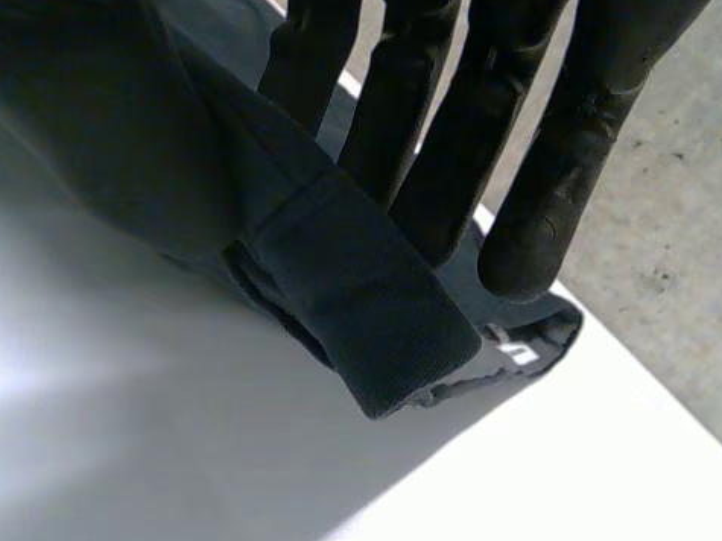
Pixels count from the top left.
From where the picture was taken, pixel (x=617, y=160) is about 24 in away.
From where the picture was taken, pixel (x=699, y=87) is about 23 in away.
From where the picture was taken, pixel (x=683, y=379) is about 24 in away.
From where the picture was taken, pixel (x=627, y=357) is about 24 in away.
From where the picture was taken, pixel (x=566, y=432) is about 17 in away.
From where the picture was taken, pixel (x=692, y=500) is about 18 in away.
